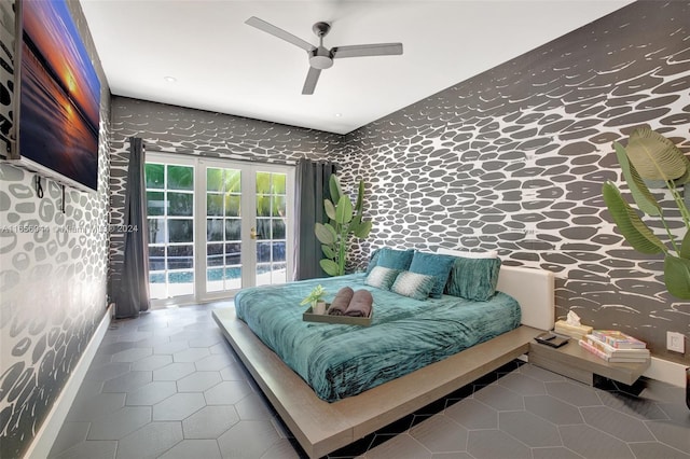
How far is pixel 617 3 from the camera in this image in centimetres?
233

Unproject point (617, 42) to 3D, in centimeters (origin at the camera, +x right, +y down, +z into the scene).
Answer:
(216, -149, 243)

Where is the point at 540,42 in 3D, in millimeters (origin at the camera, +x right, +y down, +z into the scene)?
(1788, -1709, 2791)

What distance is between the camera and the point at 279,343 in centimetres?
221

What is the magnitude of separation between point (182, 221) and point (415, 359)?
377 cm

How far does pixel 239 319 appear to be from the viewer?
3.11 metres

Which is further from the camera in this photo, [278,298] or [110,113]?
[110,113]

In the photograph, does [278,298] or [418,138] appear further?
[418,138]

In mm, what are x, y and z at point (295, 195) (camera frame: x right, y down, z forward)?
(-818, -567, 5098)

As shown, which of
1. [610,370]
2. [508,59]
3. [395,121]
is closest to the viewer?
[610,370]

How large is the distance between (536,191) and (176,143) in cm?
440

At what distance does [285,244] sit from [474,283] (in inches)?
126

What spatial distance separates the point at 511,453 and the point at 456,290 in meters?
1.57

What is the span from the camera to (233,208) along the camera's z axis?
15.4 ft

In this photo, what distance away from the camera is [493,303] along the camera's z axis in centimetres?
279

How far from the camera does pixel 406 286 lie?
3035mm

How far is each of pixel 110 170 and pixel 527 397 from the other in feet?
16.0

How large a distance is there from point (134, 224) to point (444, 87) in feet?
13.8

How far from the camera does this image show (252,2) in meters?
2.24

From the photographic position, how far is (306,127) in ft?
17.0

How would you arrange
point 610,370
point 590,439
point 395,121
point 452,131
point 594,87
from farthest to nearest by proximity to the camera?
point 395,121
point 452,131
point 594,87
point 610,370
point 590,439

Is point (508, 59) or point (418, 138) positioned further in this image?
point (418, 138)

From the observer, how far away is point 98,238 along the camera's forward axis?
123 inches
